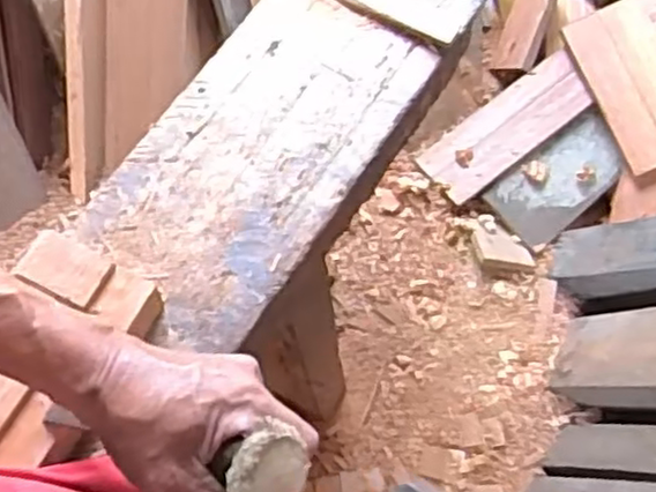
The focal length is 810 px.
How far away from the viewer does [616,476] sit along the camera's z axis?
1.00 metres

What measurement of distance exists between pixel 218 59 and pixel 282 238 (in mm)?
200

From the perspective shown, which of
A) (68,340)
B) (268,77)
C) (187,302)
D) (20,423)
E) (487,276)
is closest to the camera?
(68,340)

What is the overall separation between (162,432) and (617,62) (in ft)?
3.57

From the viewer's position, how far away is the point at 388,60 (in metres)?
0.77

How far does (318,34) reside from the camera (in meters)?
0.79

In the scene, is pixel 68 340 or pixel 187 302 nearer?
pixel 68 340

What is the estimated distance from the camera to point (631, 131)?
1268 mm

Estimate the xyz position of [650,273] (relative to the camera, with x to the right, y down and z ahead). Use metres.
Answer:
(0.438, 0.037, 1.098)

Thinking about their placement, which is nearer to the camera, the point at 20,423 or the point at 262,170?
the point at 20,423

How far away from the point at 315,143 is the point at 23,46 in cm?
58.4

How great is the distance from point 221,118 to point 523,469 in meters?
0.72

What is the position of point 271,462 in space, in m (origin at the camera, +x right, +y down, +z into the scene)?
(-0.028, 0.108, 0.410)

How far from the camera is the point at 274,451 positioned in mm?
412

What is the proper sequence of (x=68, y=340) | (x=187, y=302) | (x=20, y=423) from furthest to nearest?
(x=187, y=302)
(x=20, y=423)
(x=68, y=340)

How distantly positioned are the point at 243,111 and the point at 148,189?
0.12 m

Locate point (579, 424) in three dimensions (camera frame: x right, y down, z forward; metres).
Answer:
(0.361, 0.256, 1.170)

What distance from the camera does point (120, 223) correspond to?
698 millimetres

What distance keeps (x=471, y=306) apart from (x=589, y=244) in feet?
0.65

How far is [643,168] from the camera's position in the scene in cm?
125.6

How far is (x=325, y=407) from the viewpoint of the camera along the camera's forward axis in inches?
44.02

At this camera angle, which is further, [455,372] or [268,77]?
[455,372]

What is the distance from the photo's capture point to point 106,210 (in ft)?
2.31
